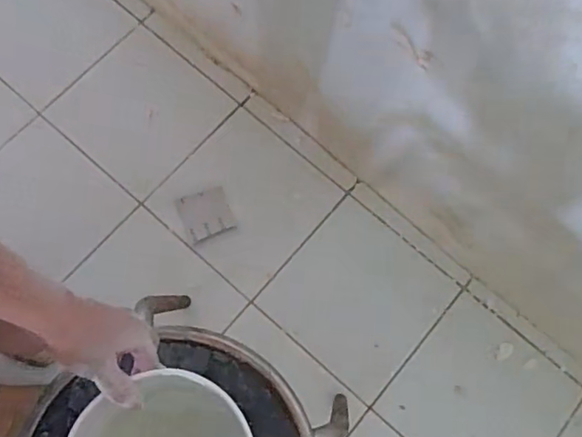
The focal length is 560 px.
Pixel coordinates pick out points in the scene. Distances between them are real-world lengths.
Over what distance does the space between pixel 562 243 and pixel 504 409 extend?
41.3 cm

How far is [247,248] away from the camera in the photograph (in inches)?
45.32

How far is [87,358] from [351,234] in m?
0.791

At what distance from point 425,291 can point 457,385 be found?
194mm

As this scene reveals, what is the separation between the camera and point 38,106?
1.258 metres

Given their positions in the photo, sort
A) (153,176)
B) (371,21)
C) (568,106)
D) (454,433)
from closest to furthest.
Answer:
1. (568,106)
2. (371,21)
3. (454,433)
4. (153,176)

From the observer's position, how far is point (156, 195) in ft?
3.883

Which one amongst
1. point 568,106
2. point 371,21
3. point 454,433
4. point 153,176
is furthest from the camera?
point 153,176

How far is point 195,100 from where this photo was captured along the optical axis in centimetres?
126.1

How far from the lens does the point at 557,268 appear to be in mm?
932

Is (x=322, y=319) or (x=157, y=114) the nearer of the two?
(x=322, y=319)

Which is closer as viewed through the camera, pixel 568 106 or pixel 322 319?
pixel 568 106

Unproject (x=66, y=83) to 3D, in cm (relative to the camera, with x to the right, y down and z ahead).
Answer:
(-52.2, -31.2, 129.1)

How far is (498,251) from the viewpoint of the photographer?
3.324ft

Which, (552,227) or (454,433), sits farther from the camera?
(454,433)

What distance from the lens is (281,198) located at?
3.888ft

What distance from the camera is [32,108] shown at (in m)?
1.249

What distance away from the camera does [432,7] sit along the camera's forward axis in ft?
2.168

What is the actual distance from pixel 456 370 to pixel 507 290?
19.2 cm

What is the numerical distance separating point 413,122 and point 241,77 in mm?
514

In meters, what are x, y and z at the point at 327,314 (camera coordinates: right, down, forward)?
(0.075, 0.196, 1.137)

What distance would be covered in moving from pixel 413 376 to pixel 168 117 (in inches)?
30.10

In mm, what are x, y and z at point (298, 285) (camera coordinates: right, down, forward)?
(14, 138, 1146)
